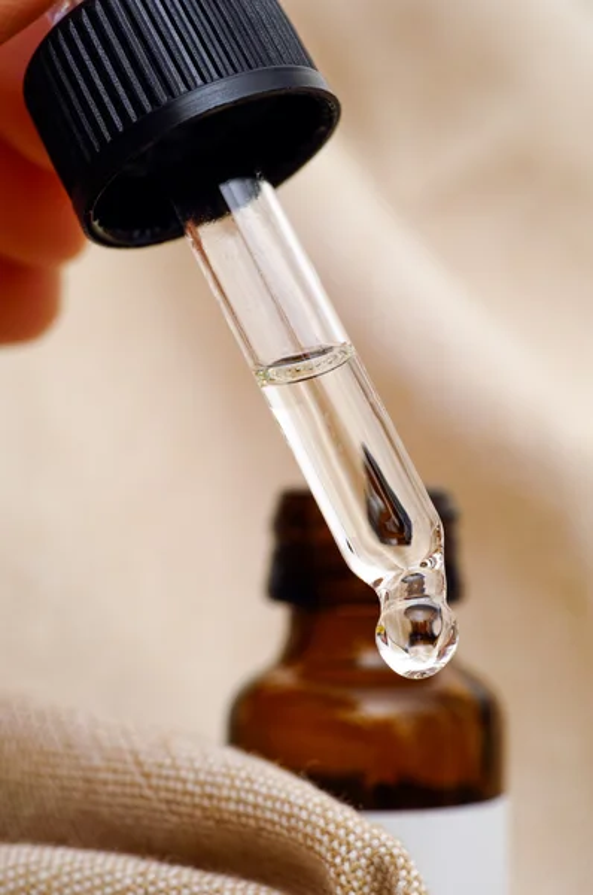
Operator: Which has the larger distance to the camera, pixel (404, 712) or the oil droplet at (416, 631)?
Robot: pixel (404, 712)
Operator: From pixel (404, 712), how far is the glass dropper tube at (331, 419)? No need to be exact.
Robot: 4 centimetres
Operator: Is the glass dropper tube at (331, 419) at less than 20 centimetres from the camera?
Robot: yes
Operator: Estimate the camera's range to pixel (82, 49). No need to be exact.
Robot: 11 centimetres
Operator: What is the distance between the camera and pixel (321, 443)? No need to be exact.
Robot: 11 centimetres
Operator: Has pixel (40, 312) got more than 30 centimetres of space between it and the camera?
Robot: no
